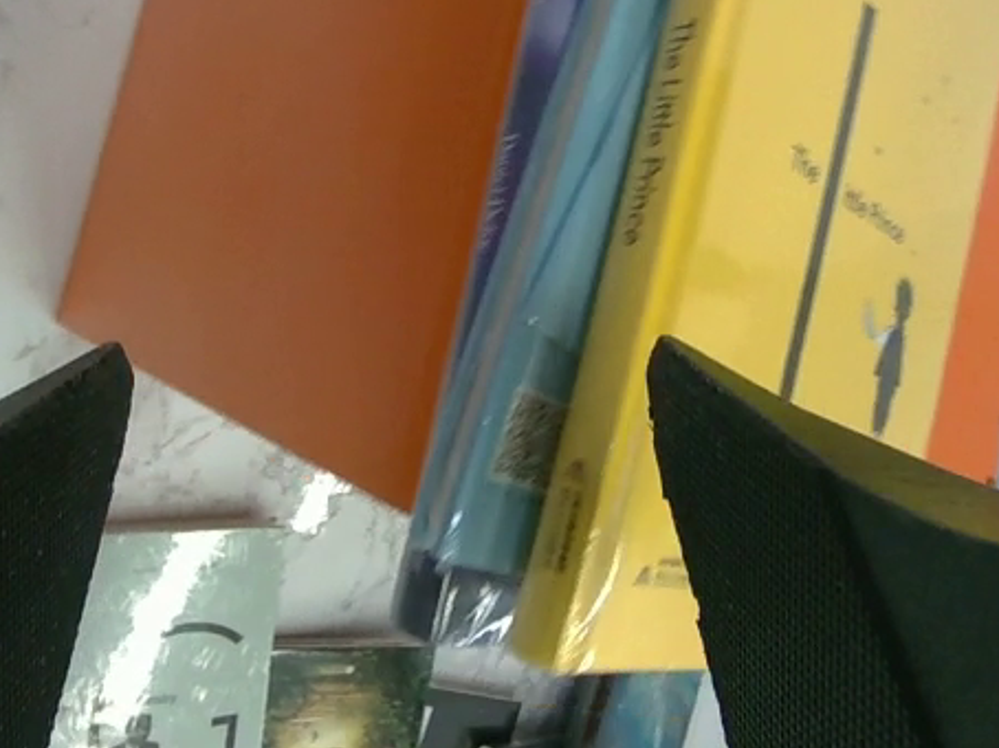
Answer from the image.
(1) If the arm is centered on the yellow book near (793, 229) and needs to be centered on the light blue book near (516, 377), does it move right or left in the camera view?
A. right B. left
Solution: B.
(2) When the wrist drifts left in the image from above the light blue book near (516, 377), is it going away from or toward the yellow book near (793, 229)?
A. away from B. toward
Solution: A.
